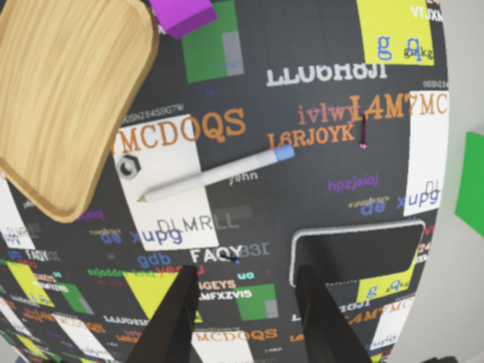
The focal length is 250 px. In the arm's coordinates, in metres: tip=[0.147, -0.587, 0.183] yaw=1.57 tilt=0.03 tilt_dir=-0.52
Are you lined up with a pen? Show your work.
Pen: at (218, 173)
Where the gripper would land: (249, 193)
Gap right in the image ≈ -0.024 m
Gap up in the image ≈ 0.021 m
Image right, in the arm's axes = (cos(yaw), sin(yaw)) = (cos(1.57), sin(1.57)) = (0.001, 1.000)
Image up, in the arm's axes = (-sin(yaw), cos(yaw)) = (-1.000, 0.001)
Move = gap right * image right + gap up * image up = -0.024 * (0.001, 1.000) + 0.021 * (-1.000, 0.001) = (-0.021, -0.024) m
Goal = tip + move = (0.147, -0.587) + (-0.021, -0.024) = (0.126, -0.611) m
Distance to move = sqrt((-0.021)^2 + (-0.024)^2) = 0.032 m
Lined up (within 0.02 m)? 0.032 >= 0.02, so no
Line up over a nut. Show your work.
Nut: at (123, 169)
Where the gripper would land: (249, 193)
Gap right in the image ≈ -0.111 m
Gap up in the image ≈ 0.021 m
Image right, in the arm's axes = (cos(yaw), sin(yaw)) = (cos(1.57), sin(1.57)) = (0.001, 1.000)
Image up, in the arm's axes = (-sin(yaw), cos(yaw)) = (-1.000, 0.001)
Move = gap right * image right + gap up * image up = -0.111 * (0.001, 1.000) + 0.021 * (-1.000, 0.001) = (-0.021, -0.111) m
Goal = tip + move = (0.147, -0.587) + (-0.021, -0.111) = (0.126, -0.698) m
Distance to move = sqrt((-0.021)^2 + (-0.111)^2) = 0.113 m
Lined up already (within 0.02 m)? 0.113 >= 0.02, so no
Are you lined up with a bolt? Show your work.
Bolt: at (235, 260)
Where the gripper would land: (249, 193)
Gap right in the image ≈ -0.012 m
Gap up in the image ≈ -0.069 m
Image right, in the arm's axes = (cos(yaw), sin(yaw)) = (cos(1.57), sin(1.57)) = (0.001, 1.000)
Image up, in the arm's axes = (-sin(yaw), cos(yaw)) = (-1.000, 0.001)
Move = gap right * image right + gap up * image up = -0.012 * (0.001, 1.000) + (-0.069) * (-1.000, 0.001) = (0.069, -0.012) m
Goal = tip + move = (0.147, -0.587) + (0.069, -0.012) = (0.216, -0.599) m
Distance to move = sqrt(0.069^2 + (-0.012)^2) = 0.070 m
Lined up (within 0.02 m)? 0.070 >= 0.02, so no
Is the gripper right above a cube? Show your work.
Cube: at (180, 5)
Where the gripper would land: (249, 193)
Gap right in the image ≈ -0.046 m
Gap up in the image ≈ 0.144 m
Image right, in the arm's axes = (cos(yaw), sin(yaw)) = (cos(1.57), sin(1.57)) = (0.001, 1.000)
Image up, in the arm's axes = (-sin(yaw), cos(yaw)) = (-1.000, 0.001)
Move = gap right * image right + gap up * image up = -0.046 * (0.001, 1.000) + 0.144 * (-1.000, 0.001) = (-0.144, -0.046) m
Goal = tip + move = (0.147, -0.587) + (-0.144, -0.046) = (0.003, -0.633) m
Distance to move = sqrt((-0.144)^2 + (-0.046)^2) = 0.151 m
Lined up (within 0.02 m)? 0.151 >= 0.02, so no
